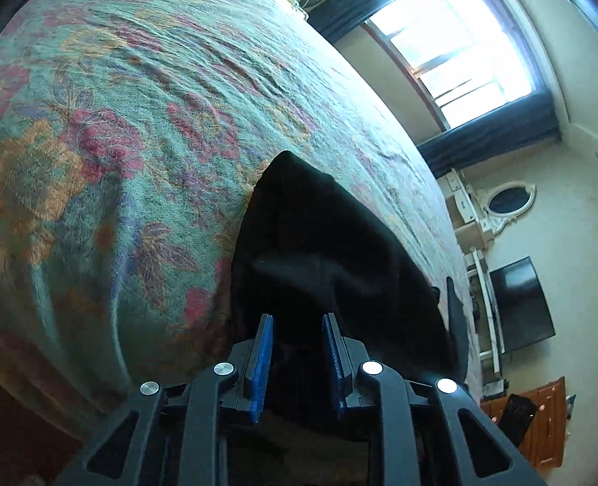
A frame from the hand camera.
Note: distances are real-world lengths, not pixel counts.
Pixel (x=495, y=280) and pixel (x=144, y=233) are 253 centimeters apart.
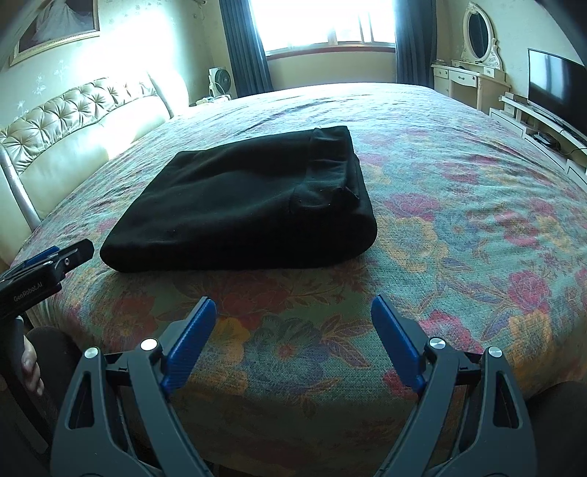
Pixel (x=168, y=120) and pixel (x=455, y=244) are 175 centimeters apart.
